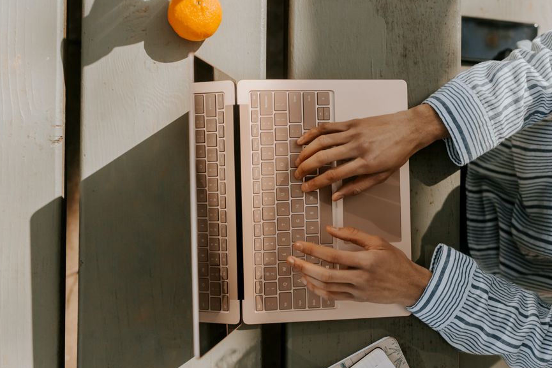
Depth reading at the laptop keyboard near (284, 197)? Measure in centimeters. approx. 52.6 centimeters
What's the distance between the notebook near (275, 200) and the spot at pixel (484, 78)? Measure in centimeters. approx. 30.7 centimeters
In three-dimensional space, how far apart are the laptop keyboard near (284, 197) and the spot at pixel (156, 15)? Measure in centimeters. approx. 29.7 centimeters
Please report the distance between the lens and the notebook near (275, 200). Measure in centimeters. approx. 52.4 centimeters
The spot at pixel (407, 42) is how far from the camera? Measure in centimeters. approx. 57.8 centimeters
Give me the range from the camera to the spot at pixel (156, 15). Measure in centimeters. approx. 55.3 centimeters
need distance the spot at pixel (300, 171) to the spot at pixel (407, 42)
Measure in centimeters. approx. 24.2 centimeters
